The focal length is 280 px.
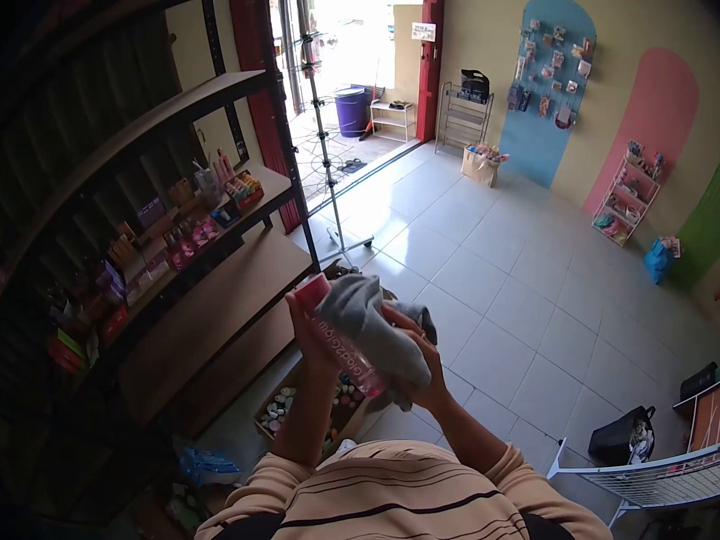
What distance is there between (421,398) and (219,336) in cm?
94.5

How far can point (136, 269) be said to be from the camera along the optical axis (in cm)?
69.9

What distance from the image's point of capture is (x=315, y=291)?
310 mm

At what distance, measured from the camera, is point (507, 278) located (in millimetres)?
1614

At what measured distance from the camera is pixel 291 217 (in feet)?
6.035

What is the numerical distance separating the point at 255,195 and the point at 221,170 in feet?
0.733

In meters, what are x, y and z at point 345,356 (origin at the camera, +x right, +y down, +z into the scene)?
(-0.017, 0.098, 0.305)

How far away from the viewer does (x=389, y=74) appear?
237.6cm

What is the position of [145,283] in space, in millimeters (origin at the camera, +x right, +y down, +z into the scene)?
(-661, 35, 660)

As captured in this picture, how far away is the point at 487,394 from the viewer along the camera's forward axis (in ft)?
3.914

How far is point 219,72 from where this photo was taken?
0.736 m

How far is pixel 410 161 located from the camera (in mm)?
2420

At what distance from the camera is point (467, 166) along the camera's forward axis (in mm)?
2186

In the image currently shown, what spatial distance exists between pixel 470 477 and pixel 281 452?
0.844 ft

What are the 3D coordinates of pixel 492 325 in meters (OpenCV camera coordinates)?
(0.740, 0.307, 1.406)
